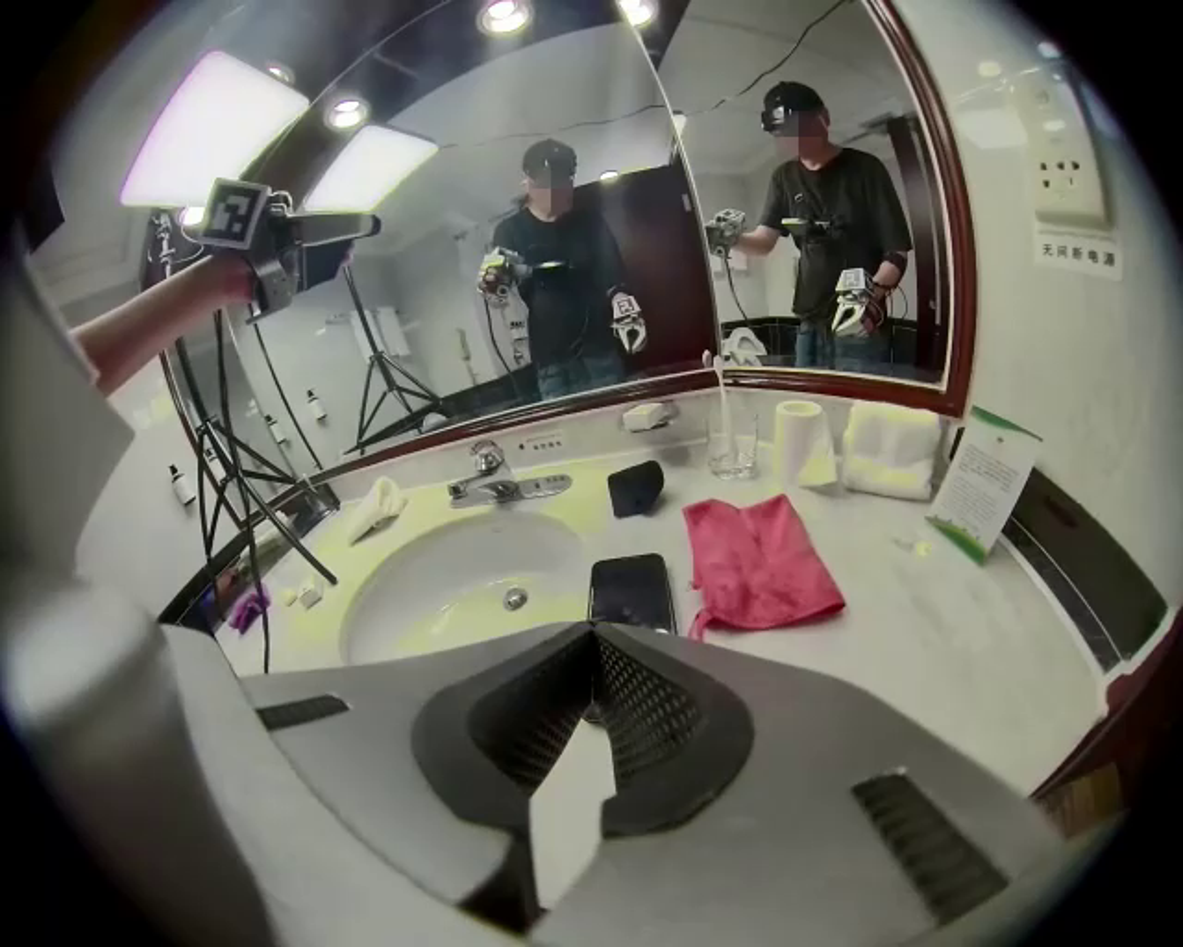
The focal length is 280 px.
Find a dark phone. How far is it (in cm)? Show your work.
Pixel: (631, 587)
Edge pixels: (590, 593), (670, 593)
Size in the image = 670 − 590 = 80 px
Real size ≈ 7.9 cm
Distance from the camera = focal length × real size ÷ size in the image = 280 × 7.9 ÷ 80 = 27.6 cm
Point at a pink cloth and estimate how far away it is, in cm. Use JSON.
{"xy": [762, 578], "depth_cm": 23.5}
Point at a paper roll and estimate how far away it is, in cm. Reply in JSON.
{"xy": [803, 442], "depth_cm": 31.9}
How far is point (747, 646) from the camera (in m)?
0.198
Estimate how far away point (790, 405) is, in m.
0.342
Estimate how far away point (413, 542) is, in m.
0.470
